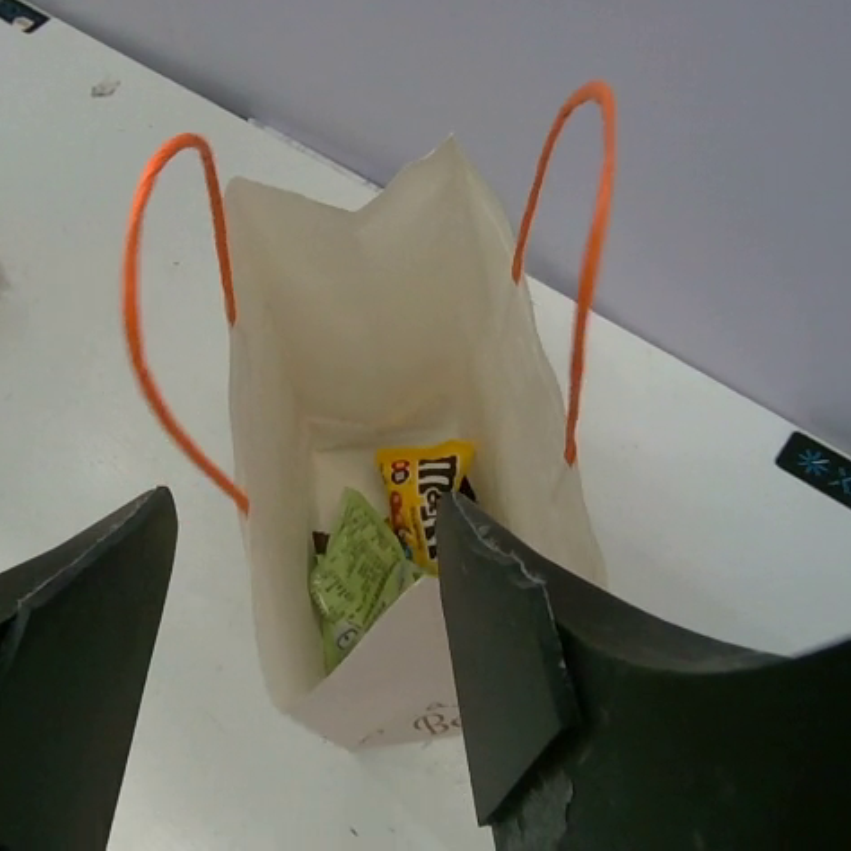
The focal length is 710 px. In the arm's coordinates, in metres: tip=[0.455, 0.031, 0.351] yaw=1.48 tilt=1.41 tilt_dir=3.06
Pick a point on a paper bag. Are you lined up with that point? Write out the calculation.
Paper bag: at (383, 331)
Spot straight below the gripper: (366, 720)
Gap right in the picture ≈ 0.019 m
Gap up in the picture ≈ 0.167 m
Picture right, in the arm's axes = (cos(yaw), sin(yaw)) = (cos(1.48), sin(1.48)) = (0.091, 0.996)
Picture up, in the arm's axes = (-sin(yaw), cos(yaw)) = (-0.996, 0.091)
Move = gap right × picture right + gap up × picture up = 0.019 × (0.091, 0.996) + 0.167 × (-0.996, 0.091) = (-0.165, 0.034) m
Goal = tip + move = (0.455, 0.031) + (-0.165, 0.034) = (0.290, 0.065) m
Distance to move = √((-0.165)² + 0.034²) = 0.168 m
Lined up (within 0.02 m)? 0.168 ≥ 0.02, so no
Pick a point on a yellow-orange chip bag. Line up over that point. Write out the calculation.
Yellow-orange chip bag: at (419, 474)
Spot straight below the gripper: (366, 720)
Gap right in the picture ≈ 0.039 m
Gap up in the picture ≈ 0.139 m
Picture right, in the arm's axes = (cos(yaw), sin(yaw)) = (cos(1.48), sin(1.48)) = (0.091, 0.996)
Picture up, in the arm's axes = (-sin(yaw), cos(yaw)) = (-0.996, 0.091)
Move = gap right × picture right + gap up × picture up = 0.039 × (0.091, 0.996) + 0.139 × (-0.996, 0.091) = (-0.135, 0.051) m
Goal = tip + move = (0.455, 0.031) + (-0.135, 0.051) = (0.320, 0.082) m
Distance to move = √((-0.135)² + 0.051²) = 0.144 m
Lined up before moving (within 0.02 m)? 0.144 ≥ 0.02, so no
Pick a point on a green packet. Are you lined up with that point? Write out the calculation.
Green packet: at (363, 571)
Spot straight below the gripper: (366, 720)
Gap right in the picture ≈ 0.002 m
Gap up in the picture ≈ 0.077 m
Picture right, in the arm's axes = (cos(yaw), sin(yaw)) = (cos(1.48), sin(1.48)) = (0.091, 0.996)
Picture up, in the arm's axes = (-sin(yaw), cos(yaw)) = (-0.996, 0.091)
Move = gap right × picture right + gap up × picture up = 0.002 × (0.091, 0.996) + 0.077 × (-0.996, 0.091) = (-0.077, 0.009) m
Goal = tip + move = (0.455, 0.031) + (-0.077, 0.009) = (0.378, 0.040) m
Distance to move = √((-0.077)² + 0.009²) = 0.078 m
Lined up (within 0.02 m)? 0.078 ≥ 0.02, so no
